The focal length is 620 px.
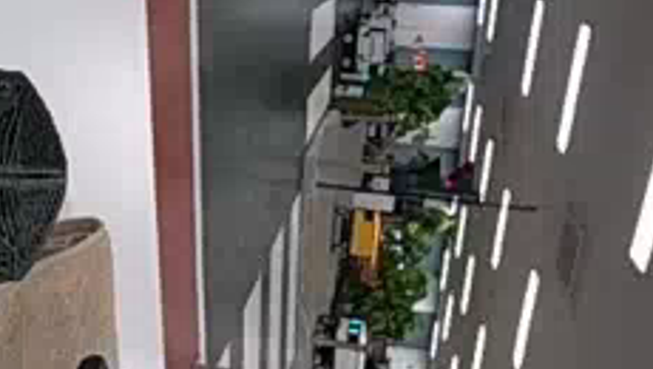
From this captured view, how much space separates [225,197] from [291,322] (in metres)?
3.220

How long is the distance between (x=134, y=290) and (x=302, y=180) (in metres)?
6.277

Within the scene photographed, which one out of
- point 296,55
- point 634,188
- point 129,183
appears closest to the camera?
point 129,183

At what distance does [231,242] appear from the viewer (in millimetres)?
4350

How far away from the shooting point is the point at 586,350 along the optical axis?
515.7cm

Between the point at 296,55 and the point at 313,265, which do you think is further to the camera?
the point at 313,265

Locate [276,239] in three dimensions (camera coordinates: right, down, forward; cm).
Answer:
(-48.9, 53.0, 589.9)

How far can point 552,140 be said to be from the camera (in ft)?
23.227

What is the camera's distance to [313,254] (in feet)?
26.828

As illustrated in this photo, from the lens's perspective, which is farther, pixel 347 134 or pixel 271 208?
pixel 347 134

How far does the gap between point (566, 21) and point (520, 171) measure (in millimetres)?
2193

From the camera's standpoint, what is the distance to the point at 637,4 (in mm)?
4875

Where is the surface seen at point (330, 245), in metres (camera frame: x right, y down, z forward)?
(0.041, 0.940, 9.562)

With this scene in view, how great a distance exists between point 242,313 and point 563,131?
3.801 m

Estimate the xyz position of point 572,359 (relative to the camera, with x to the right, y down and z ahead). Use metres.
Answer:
(2.093, 1.502, 5.497)

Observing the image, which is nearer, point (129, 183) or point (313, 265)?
point (129, 183)

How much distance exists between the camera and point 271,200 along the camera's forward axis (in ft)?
17.927

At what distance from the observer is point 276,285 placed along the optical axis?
604.5 cm

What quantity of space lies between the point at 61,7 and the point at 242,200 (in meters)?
4.140

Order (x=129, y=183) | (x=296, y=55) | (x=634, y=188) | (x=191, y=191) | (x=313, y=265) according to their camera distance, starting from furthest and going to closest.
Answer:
1. (x=313, y=265)
2. (x=296, y=55)
3. (x=634, y=188)
4. (x=191, y=191)
5. (x=129, y=183)

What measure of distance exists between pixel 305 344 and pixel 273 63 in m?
4.417

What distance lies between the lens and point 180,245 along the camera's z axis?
10.908 ft

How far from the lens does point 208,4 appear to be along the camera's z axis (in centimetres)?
333.4
